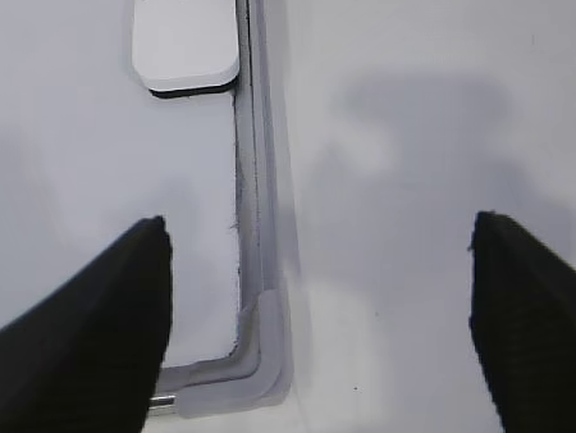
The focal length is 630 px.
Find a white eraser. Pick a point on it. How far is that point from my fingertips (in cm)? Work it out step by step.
Where the fingertips would meet: at (319, 255), depth: about 12.1 cm
White eraser: at (184, 31), depth: about 37.1 cm
Forward = object depth - fingertip depth = 37.1 - 12.1 = 25.0 cm
Right of the fingertips: about -8.2 cm
Down from the fingertips: about -8.0 cm
Straight-line distance = sqrt(forward^2 + right^2 + down^2) = sqrt(25.0^2 + (-8.2)^2 + (-8.0)^2) = 27.5 cm
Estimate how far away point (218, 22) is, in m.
0.38
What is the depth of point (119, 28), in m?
0.43
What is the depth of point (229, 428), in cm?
28.3
